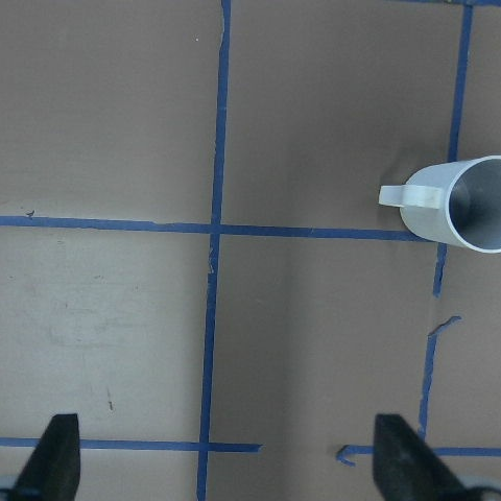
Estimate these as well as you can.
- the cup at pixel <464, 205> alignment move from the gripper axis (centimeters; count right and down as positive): (27.3, -6.7)
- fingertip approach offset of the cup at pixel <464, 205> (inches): 13.8
